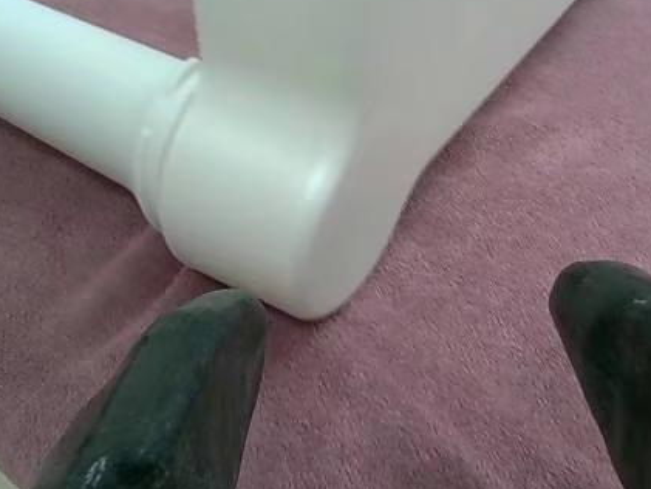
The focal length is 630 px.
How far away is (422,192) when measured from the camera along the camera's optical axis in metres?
0.184

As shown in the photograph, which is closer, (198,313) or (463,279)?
(198,313)

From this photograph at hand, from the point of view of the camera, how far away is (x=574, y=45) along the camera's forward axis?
0.730 feet

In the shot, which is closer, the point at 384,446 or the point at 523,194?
the point at 384,446

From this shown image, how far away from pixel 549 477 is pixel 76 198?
14.5 cm

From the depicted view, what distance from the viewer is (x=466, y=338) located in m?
0.149

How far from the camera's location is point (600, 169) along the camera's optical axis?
18.7 cm

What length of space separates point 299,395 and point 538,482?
0.176 feet

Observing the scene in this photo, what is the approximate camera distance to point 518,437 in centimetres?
13.2

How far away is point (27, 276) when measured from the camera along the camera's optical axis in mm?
165

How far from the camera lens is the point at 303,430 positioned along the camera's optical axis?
13.2 centimetres

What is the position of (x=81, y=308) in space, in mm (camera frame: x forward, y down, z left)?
(156, 16, 60)

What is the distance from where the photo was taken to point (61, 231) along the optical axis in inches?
6.90

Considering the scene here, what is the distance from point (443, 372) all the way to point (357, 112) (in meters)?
0.062

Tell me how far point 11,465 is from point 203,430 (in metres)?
0.085

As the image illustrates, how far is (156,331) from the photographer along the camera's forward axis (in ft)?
0.257

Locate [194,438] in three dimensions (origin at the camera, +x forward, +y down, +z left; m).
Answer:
(0.066, 0.021, 0.014)

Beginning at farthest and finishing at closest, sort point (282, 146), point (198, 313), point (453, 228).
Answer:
point (453, 228) > point (282, 146) > point (198, 313)

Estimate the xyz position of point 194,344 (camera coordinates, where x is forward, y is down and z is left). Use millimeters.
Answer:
(75, 12, 15)

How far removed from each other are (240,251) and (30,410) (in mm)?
57

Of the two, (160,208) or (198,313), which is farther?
(160,208)

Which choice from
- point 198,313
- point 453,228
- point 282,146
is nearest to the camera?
point 198,313

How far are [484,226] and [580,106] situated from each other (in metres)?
0.064
